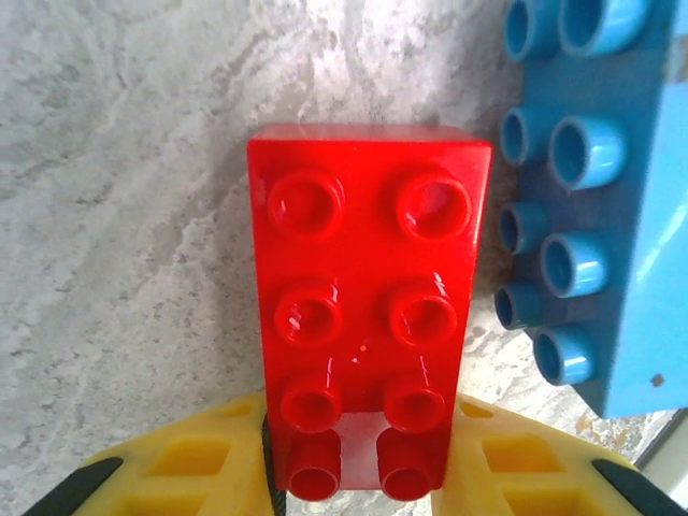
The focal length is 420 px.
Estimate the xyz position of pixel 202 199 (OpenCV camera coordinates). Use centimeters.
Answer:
(-2.6, -1.1, 7.5)

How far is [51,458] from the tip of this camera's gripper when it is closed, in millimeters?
69

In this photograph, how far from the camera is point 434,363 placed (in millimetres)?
66

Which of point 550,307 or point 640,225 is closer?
point 640,225

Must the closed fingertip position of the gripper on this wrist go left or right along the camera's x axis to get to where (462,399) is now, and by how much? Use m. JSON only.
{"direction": "right", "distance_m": 0.021}

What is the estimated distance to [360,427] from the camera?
7.2 cm

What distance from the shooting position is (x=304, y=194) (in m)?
0.055

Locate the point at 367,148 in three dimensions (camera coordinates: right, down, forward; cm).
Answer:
(0.2, -1.4, 5.4)

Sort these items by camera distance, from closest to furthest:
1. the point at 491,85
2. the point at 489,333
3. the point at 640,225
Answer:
the point at 640,225
the point at 491,85
the point at 489,333

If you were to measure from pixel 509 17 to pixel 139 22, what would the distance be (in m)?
0.057

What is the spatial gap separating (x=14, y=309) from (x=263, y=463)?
0.190ft

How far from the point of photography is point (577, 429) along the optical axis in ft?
0.354

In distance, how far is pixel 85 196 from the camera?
7.3cm

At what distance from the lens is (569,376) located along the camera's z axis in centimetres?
6.4

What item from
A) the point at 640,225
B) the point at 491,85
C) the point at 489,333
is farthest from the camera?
the point at 489,333

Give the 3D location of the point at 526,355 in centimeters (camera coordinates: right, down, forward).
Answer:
(4.1, 2.2, 9.7)

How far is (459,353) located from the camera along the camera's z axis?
0.066 metres

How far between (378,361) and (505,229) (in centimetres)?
3.5

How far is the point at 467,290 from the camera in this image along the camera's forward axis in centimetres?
6.2

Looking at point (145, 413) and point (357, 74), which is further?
point (145, 413)

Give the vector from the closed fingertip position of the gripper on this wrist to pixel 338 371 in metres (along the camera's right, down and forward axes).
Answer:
(-0.003, -0.017, -0.026)

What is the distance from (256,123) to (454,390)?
0.055 meters

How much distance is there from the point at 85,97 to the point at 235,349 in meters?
0.053

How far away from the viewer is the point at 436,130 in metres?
0.065

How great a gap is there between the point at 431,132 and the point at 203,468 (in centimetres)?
6.5
